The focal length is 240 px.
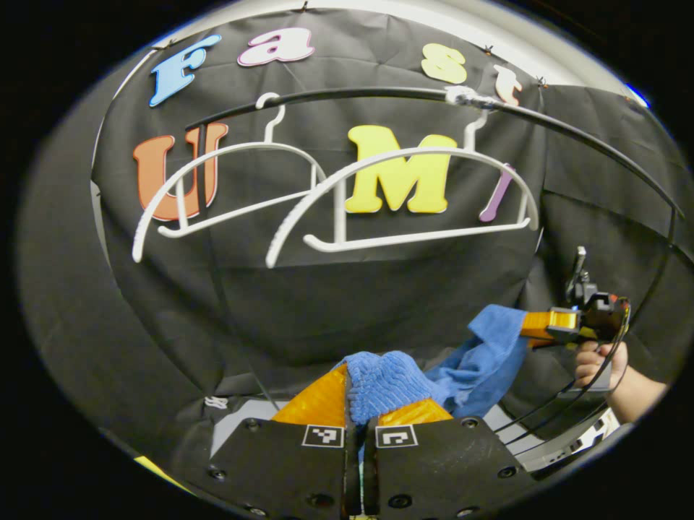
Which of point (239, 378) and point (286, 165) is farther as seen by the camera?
point (239, 378)

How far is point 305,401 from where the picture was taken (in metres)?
0.09

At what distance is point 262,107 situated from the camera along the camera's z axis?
0.727ft

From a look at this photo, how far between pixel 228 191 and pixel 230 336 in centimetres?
60.9

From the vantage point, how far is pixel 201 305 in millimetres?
657

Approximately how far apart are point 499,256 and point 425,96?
33.98 inches

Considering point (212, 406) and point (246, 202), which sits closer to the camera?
point (246, 202)

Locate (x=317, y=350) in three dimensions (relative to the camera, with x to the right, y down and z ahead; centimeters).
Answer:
(-12.6, 42.5, 88.5)

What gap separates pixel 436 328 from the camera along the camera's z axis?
987 millimetres

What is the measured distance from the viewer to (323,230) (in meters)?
0.64

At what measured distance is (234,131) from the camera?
1.489 feet

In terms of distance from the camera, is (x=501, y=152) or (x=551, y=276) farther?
(x=551, y=276)

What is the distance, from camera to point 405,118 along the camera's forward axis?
0.53 metres

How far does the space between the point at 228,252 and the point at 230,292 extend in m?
0.15

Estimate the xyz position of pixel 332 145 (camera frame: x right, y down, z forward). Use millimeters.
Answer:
(-42, -341, 538)

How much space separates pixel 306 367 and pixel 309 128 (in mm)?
1033

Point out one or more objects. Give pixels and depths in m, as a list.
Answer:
- blue cloth (400, 375): 0.102 m
- black rail (409, 94): 0.171 m

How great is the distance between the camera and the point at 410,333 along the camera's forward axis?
3.193 ft
